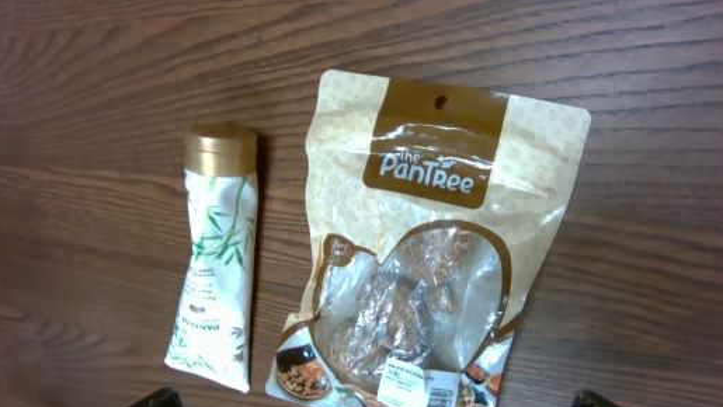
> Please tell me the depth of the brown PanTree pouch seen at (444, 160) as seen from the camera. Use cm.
Maybe 25.5 centimeters.
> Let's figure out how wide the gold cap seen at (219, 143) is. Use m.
I'd put it at 0.045 meters.
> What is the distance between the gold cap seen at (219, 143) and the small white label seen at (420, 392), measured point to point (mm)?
My estimate is 203 millimeters.
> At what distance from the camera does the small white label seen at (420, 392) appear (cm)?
Around 28.4 centimeters.
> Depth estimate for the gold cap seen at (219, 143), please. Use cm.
About 29.3 centimeters from the camera.
